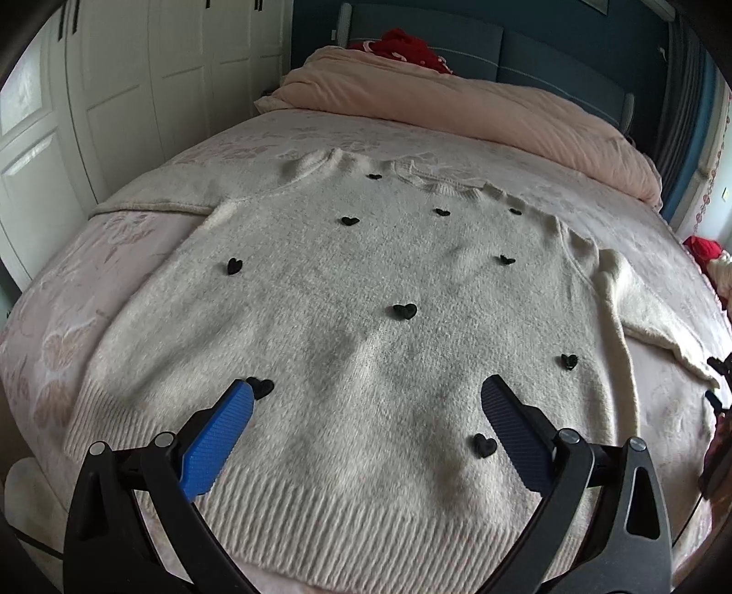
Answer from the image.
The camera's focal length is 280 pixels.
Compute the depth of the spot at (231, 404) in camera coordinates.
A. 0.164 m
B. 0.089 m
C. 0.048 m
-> B. 0.089 m
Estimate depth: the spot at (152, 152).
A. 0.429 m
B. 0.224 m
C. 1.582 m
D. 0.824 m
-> D. 0.824 m
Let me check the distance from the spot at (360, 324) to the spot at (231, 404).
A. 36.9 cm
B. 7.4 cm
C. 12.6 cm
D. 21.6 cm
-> C. 12.6 cm
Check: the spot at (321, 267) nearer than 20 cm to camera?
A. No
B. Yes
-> A. No
